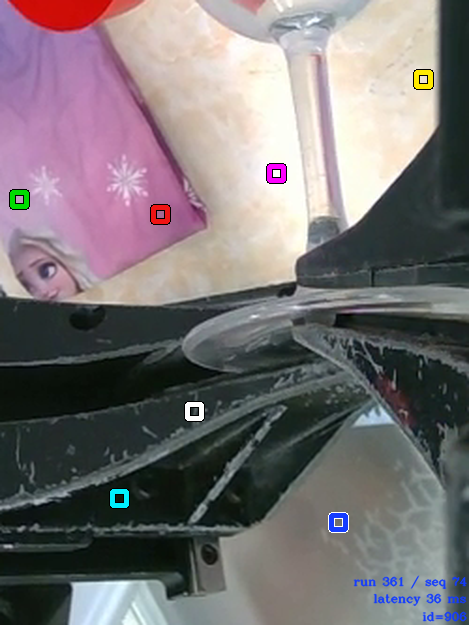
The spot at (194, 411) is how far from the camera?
Maybe 172 mm.
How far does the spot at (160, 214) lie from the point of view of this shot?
About 585 mm.
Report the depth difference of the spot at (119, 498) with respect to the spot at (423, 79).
Roughly -283 mm.
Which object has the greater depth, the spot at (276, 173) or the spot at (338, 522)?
The spot at (338, 522) is more distant.
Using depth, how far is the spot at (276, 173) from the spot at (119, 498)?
roughly 394 mm
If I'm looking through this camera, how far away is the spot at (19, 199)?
The camera is 644 mm from the spot at (19, 199).
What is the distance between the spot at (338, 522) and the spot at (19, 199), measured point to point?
roughly 412 mm
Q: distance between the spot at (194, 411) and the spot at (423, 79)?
Straight line: 371 mm.
